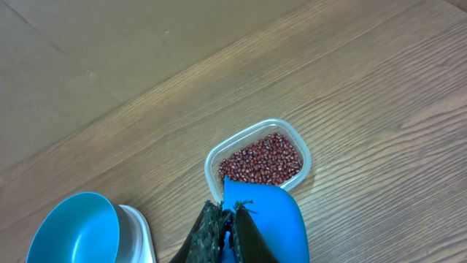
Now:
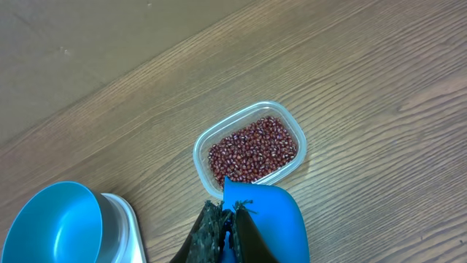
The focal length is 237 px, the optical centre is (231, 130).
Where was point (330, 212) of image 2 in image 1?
[335, 225]
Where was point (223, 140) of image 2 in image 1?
[233, 155]
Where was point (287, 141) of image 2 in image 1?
[293, 156]
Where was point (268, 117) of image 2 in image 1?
[275, 134]
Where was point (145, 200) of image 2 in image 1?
[158, 212]
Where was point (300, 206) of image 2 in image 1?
[306, 217]
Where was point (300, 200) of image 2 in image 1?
[307, 213]
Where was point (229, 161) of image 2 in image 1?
[238, 175]
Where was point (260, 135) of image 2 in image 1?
[267, 150]
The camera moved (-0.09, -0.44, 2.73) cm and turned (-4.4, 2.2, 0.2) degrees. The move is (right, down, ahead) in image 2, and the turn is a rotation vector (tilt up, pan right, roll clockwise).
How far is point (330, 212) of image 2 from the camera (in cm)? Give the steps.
Match in image 1: (335, 225)
Lens distortion: small
With the camera's turn undone = (335, 225) rotated by (4.4, -2.2, -0.2) degrees = (322, 203)
Parallax in y = 203 − 212 = -9 px, too small to triangulate
Depth ≈ 35.3 cm
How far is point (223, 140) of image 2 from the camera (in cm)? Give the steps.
Match in image 1: (233, 155)
Lens distortion: small
With the camera's turn undone = (233, 155) rotated by (4.4, -2.2, -0.2) degrees = (224, 137)
Parallax in y = 137 − 140 = -3 px, too small to triangulate
Depth ≈ 38.9 cm
